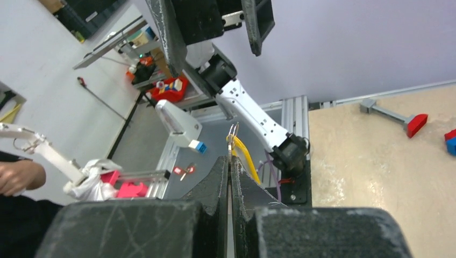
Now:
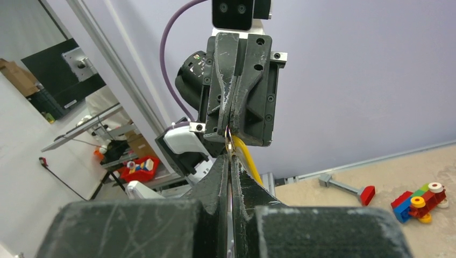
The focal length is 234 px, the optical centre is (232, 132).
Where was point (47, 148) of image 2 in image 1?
[77, 65]
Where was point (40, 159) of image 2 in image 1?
[78, 79]
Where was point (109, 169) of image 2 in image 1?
[141, 89]
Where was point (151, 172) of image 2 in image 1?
[180, 93]
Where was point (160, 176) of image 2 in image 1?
[189, 96]
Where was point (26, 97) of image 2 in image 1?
[53, 13]
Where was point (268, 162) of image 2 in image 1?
[303, 84]
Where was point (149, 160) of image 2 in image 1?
[177, 80]
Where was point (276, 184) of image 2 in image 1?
[310, 108]
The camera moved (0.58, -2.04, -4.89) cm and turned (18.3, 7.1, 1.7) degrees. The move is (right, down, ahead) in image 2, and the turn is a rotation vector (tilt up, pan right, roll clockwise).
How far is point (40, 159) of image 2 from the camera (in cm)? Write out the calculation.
Match in image 1: (78, 79)
Lens distortion: small
Corrected for the turn = (78, 79) rotated by (-18.3, -7.1, -1.7) degrees = (35, 159)
Shift in x = 35 − 40 = -5 px, too small to triangulate
Depth by eye ≈ 232.1 cm
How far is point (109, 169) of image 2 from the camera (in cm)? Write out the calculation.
Match in image 1: (141, 89)
Lens distortion: small
Corrected for the turn = (141, 89) rotated by (-18.3, -7.1, -1.7) degrees = (106, 168)
Shift in x = 106 − 109 = -3 px, too small to triangulate
Depth by eye ≈ 158.2 cm
